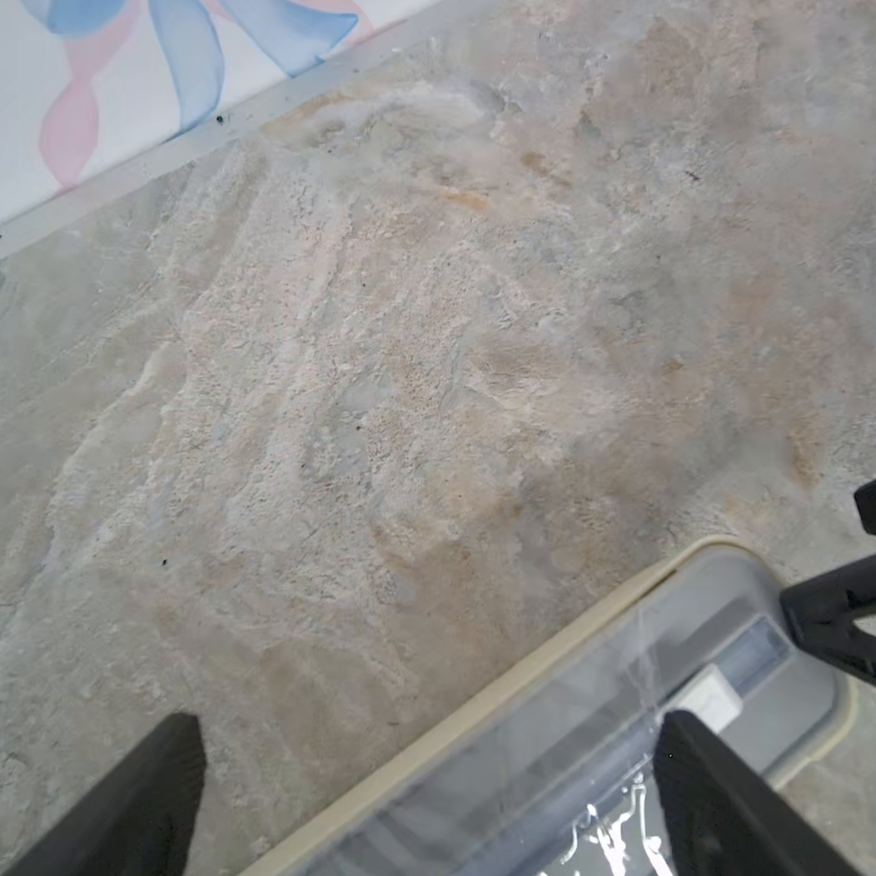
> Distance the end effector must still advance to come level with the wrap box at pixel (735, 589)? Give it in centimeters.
5.1 cm.
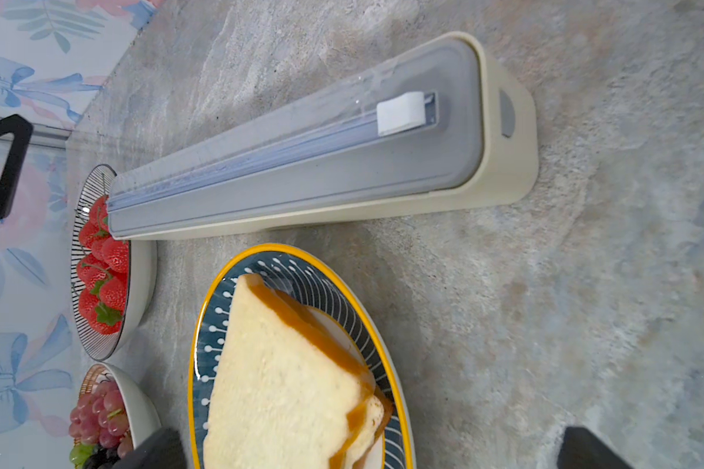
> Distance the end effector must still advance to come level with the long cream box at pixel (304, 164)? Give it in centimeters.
12.0 cm.
